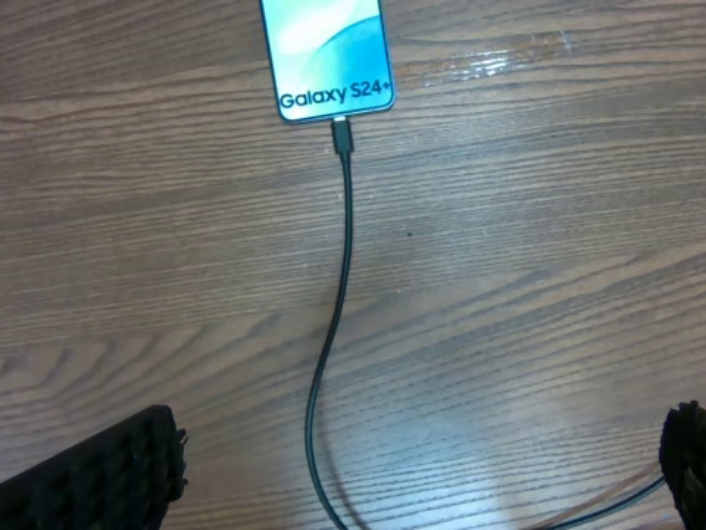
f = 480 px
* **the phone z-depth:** 29.7 cm
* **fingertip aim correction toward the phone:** Left 5.4 cm / up 7.1 cm
